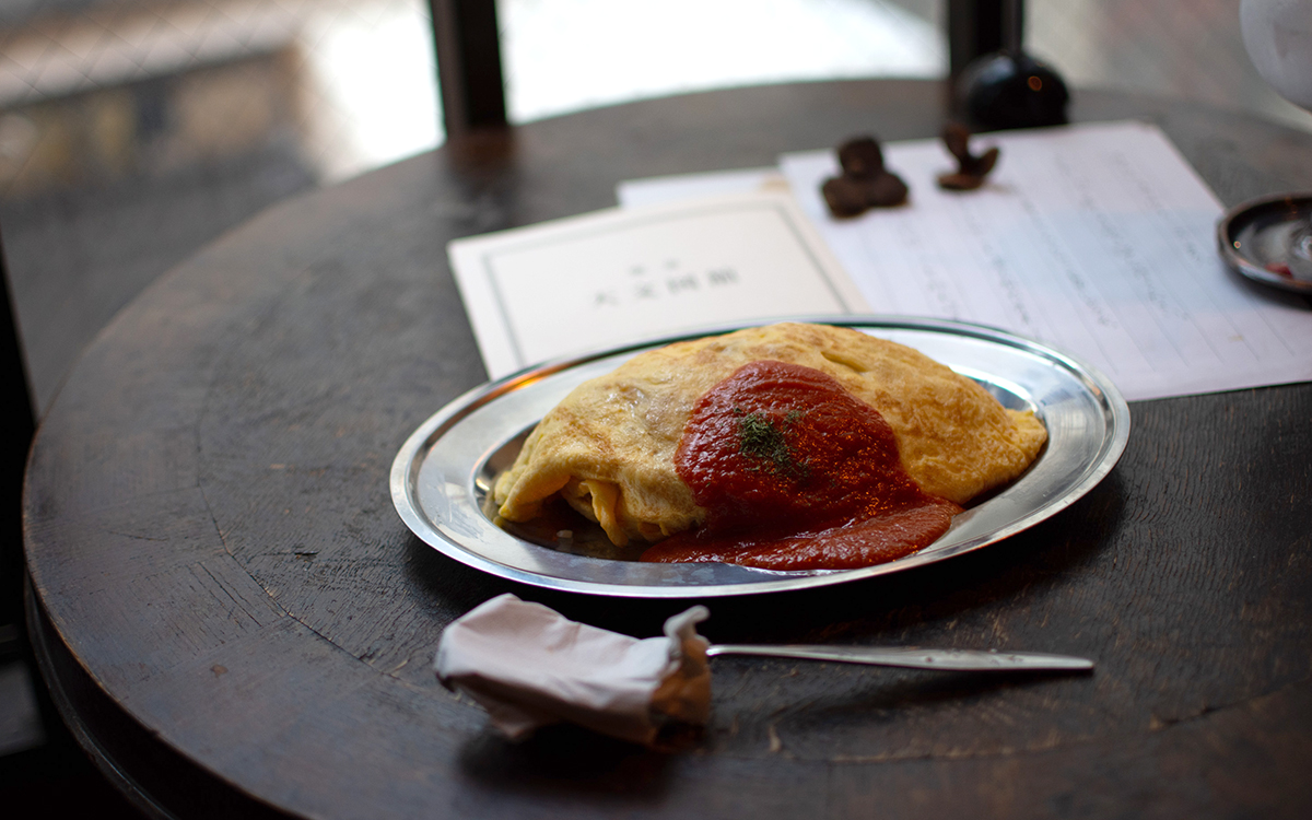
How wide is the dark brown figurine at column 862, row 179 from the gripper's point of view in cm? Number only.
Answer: 3.9
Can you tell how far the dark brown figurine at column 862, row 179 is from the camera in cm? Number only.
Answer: 85.0
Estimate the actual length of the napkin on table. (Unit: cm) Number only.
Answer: 8.1
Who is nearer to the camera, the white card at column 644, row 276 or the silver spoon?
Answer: silver spoon
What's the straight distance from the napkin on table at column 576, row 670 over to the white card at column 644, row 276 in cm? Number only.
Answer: 34.4
